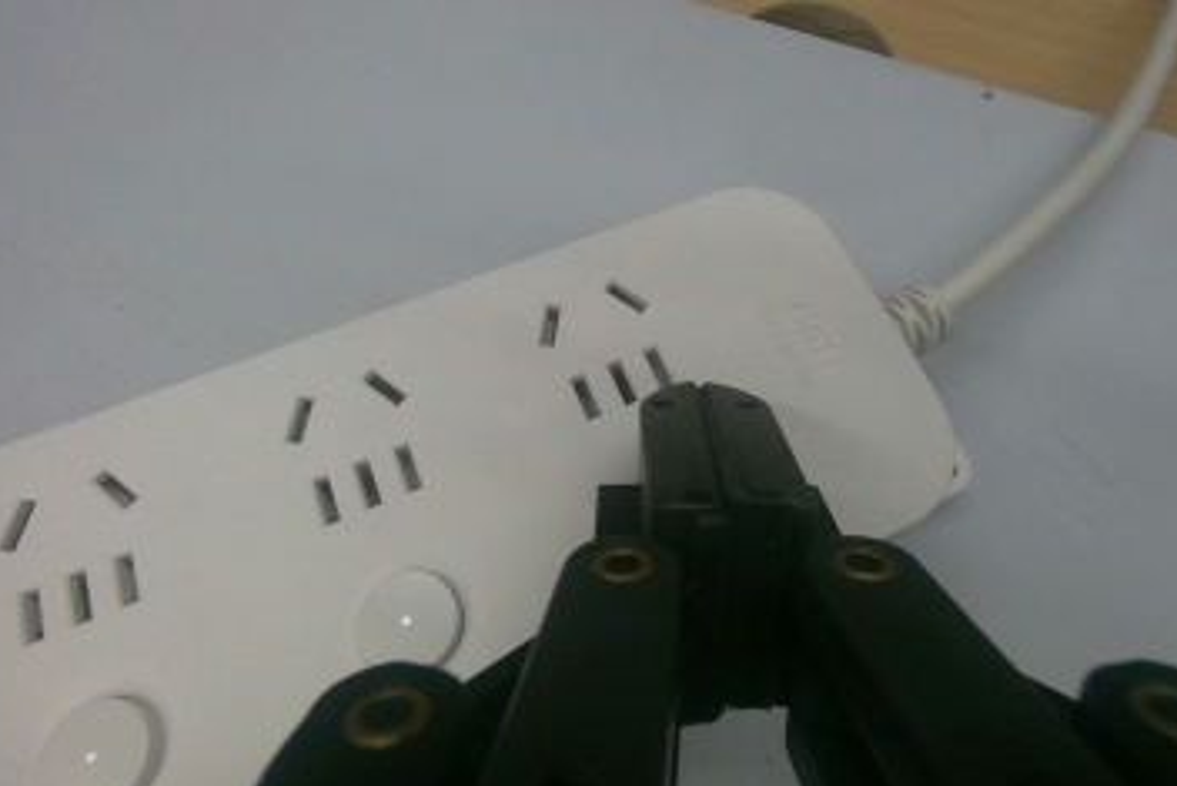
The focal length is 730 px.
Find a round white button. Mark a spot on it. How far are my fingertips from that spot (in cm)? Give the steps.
Where the fingertips would meet: at (675, 443), depth ~ 11.2 cm
Round white button: at (409, 613), depth ~ 10.6 cm
Forward = object depth - fingertip depth = 10.6 - 11.2 = -0.6 cm
Right of the fingertips ~ -3.9 cm
Down from the fingertips ~ 2.4 cm
Distance = sqrt(forward**2 + right**2 + down**2) = sqrt((-0.6)**2 + (-3.9)**2 + 2.4**2) = 4.6 cm
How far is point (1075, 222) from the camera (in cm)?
17.3
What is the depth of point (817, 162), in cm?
17.9
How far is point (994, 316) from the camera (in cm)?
16.3
